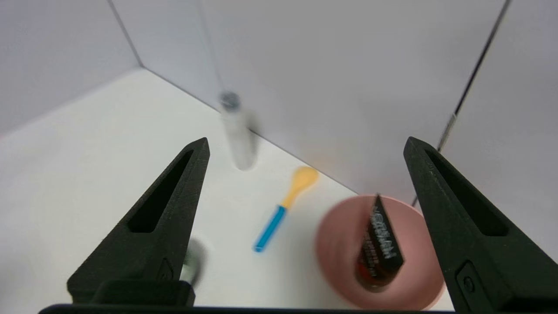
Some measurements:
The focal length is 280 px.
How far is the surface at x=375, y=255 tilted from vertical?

Approximately 5°.

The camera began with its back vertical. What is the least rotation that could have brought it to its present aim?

Approximately 47°.

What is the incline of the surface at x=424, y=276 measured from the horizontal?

Approximately 62°.

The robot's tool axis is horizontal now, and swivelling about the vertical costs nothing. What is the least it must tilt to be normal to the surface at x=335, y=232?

Approximately 29°.

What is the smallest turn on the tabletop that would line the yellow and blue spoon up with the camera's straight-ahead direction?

Approximately 40°.

